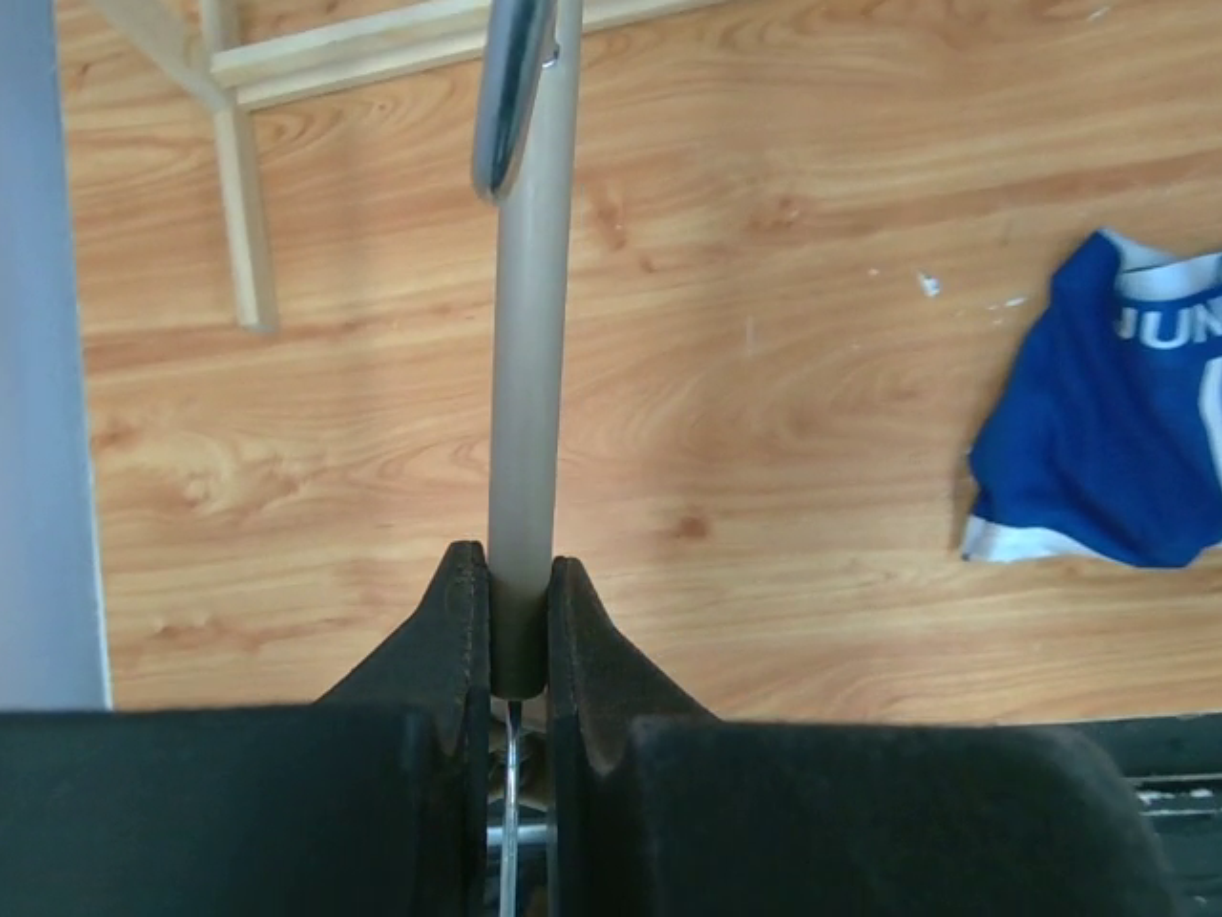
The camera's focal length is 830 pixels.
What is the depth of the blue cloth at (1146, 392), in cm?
38.8
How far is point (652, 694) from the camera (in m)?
0.09
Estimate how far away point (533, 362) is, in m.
0.12
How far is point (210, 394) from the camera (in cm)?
47.6
